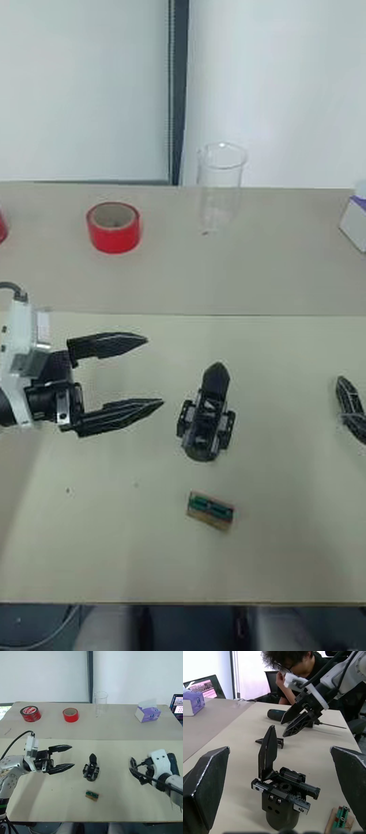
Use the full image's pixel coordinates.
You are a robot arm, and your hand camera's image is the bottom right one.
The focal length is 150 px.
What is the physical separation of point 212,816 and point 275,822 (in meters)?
0.146

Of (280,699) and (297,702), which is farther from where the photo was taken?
(280,699)

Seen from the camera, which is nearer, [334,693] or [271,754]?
[271,754]

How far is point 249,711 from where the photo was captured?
62.4cm

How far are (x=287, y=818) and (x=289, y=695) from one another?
76.4cm

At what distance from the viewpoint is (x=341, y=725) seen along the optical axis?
53.5 centimetres

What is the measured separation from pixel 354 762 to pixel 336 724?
505 millimetres

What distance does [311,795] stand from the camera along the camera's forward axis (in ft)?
0.632

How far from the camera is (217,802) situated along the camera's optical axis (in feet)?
0.248

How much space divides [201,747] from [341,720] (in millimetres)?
496

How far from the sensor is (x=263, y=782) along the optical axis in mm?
204

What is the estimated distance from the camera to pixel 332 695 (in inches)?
12.19

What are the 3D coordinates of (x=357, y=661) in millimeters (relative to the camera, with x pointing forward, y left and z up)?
(278, -151, 148)

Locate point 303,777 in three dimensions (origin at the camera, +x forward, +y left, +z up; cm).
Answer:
(20.9, -3.9, -4.7)

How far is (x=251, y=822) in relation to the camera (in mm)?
210

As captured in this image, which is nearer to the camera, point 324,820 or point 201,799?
point 201,799

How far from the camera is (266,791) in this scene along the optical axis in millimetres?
187

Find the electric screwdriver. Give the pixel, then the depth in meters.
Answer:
(278,714), 0.540 meters
